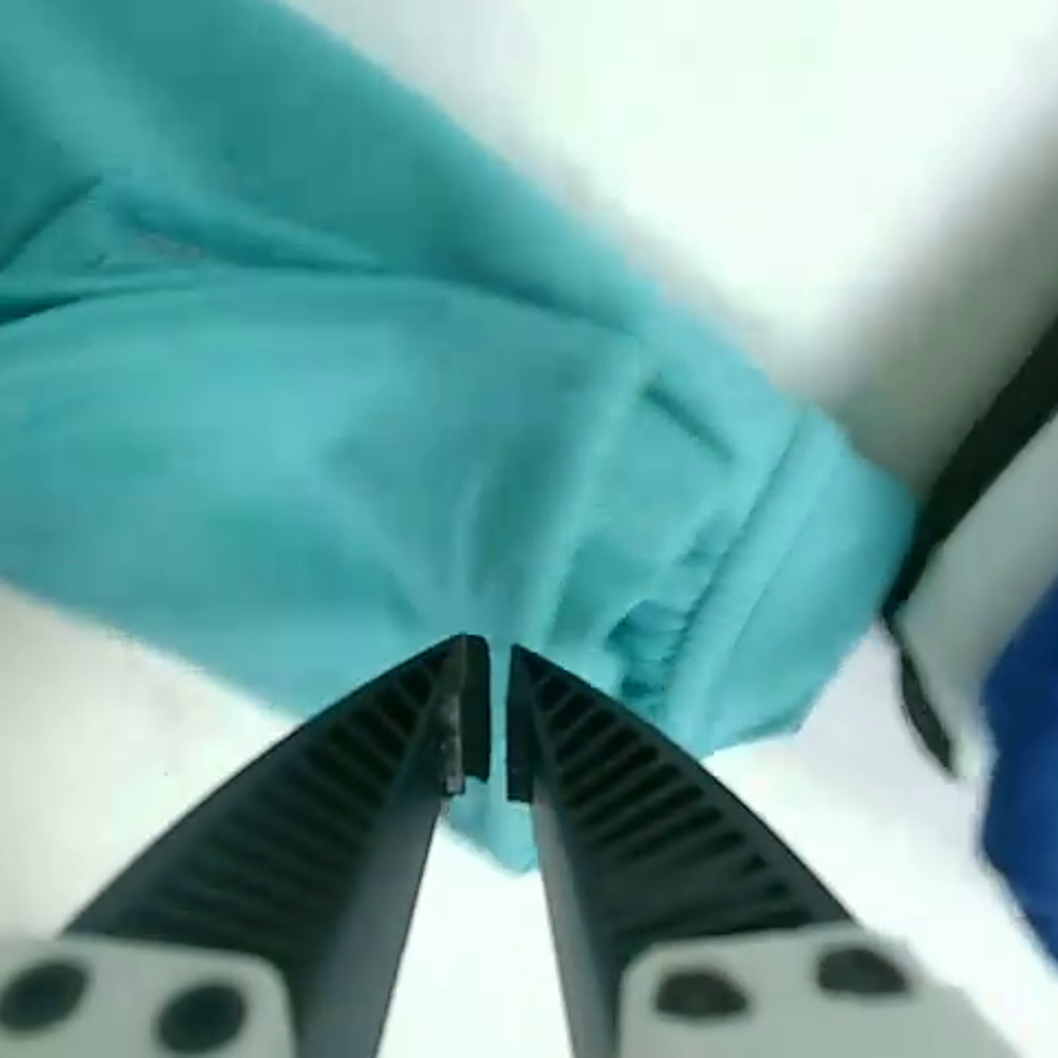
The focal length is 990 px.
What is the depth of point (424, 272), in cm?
15.9
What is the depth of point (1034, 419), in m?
0.162
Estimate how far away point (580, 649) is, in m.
0.164
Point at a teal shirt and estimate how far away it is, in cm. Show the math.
Location: (316, 446)
Opposite edges: (193, 659), (434, 110)
Apparent span = sqrt((434 - 193)^2 + (659 - 110)^2) = 600 px
True span: about 10.4 cm
Distance from the camera = focal length * true span / apparent span = 990 * 10.4 / 600 = 17.2 cm
